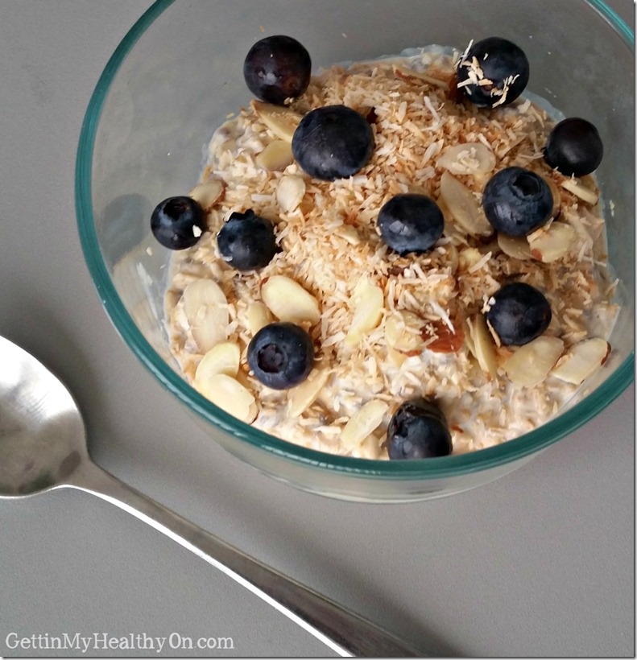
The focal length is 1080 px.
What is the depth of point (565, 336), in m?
0.238
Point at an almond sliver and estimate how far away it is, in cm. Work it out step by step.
Pixel: (464, 207)
Opposite edges: (442, 175), (485, 235)
Size in pixels = sqrt((485 - 442)^2 + (235 - 175)^2) = 74 px
Real size ≈ 1.6 cm
Depth = focal length * real size / size in pixels = 1080 * 1.6 / 74 = 23.4 cm
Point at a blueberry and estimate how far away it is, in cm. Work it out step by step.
Pixel: (332, 142)
Opposite edges: (292, 151), (373, 133)
Size in pixels = sqrt((373 - 292)^2 + (151 - 133)^2) = 83 px
Real size ≈ 1.8 cm
Depth = focal length * real size / size in pixels = 1080 * 1.8 / 83 = 23.4 cm
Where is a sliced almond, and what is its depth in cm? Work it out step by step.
Pixel: (206, 313)
Opposite edges: (200, 279), (212, 347)
Size in pixels = sqrt((212 - 200)^2 + (347 - 279)^2) = 69 px
Real size ≈ 1.5 cm
Depth = focal length * real size / size in pixels = 1080 * 1.5 / 69 = 23.5 cm
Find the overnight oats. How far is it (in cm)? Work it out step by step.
Pixel: (390, 255)
Opposite edges: (171, 278), (602, 236)
Size in pixels = sqrt((602 - 171)^2 + (278 - 236)^2) = 433 px
Real size ≈ 9.5 cm
Depth = focal length * real size / size in pixels = 1080 * 9.5 / 433 = 23.7 cm
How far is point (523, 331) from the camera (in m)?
0.226
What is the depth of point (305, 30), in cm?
28.8
